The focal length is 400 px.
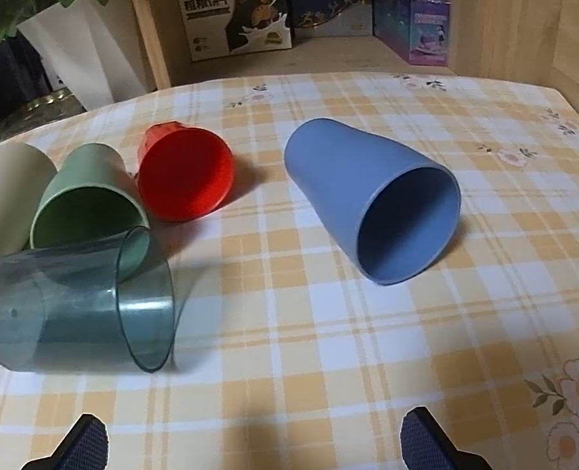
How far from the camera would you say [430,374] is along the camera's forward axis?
178 mm

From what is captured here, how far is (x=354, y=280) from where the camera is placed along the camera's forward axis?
0.739 feet

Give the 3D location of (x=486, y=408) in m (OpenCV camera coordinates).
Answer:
(0.098, 0.078, 0.162)

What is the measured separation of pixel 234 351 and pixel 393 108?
312mm

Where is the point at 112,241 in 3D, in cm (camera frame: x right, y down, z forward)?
(-7.7, 0.1, 16.3)

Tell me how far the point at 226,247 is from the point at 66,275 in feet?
0.369

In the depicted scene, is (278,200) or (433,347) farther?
(278,200)

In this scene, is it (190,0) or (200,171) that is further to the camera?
(190,0)

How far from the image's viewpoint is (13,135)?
1.794 feet

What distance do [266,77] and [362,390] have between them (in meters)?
0.407

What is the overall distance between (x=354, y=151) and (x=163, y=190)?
0.453 feet

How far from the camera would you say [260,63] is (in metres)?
0.596

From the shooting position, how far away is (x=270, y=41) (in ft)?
2.083

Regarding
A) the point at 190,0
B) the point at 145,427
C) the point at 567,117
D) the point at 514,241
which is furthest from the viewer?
the point at 190,0

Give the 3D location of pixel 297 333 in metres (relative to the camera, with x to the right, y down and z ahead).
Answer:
(0.004, 0.050, 0.201)

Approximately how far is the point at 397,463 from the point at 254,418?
69 millimetres

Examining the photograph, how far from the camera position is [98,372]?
0.180 m

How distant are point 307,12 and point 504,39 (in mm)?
361

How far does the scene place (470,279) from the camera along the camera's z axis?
22.2 centimetres

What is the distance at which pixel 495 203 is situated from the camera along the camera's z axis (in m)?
0.276

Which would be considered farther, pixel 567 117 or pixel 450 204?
pixel 567 117

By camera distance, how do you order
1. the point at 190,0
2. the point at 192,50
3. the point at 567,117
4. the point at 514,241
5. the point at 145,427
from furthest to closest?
the point at 192,50 > the point at 190,0 > the point at 567,117 > the point at 514,241 > the point at 145,427

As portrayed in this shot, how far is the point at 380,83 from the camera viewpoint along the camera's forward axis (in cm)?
45.0
